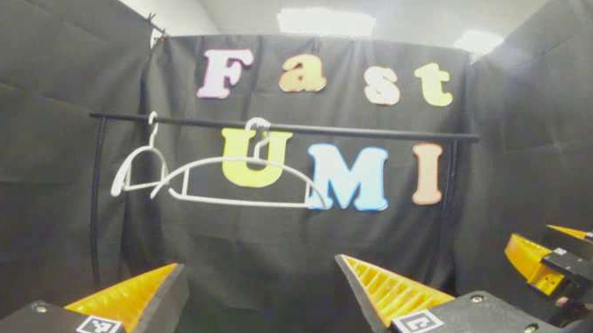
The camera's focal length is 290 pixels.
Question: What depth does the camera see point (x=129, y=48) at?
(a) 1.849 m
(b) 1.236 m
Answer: (b) 1.236 m

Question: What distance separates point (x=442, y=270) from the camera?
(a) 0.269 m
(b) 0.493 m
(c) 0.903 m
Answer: (c) 0.903 m

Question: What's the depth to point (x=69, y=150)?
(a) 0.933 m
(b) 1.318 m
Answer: (a) 0.933 m

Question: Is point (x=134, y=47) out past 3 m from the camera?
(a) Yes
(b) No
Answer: (b) No

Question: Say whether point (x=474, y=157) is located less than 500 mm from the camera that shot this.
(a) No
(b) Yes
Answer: (a) No

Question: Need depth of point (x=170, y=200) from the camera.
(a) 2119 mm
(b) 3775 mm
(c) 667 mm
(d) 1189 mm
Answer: (d) 1189 mm

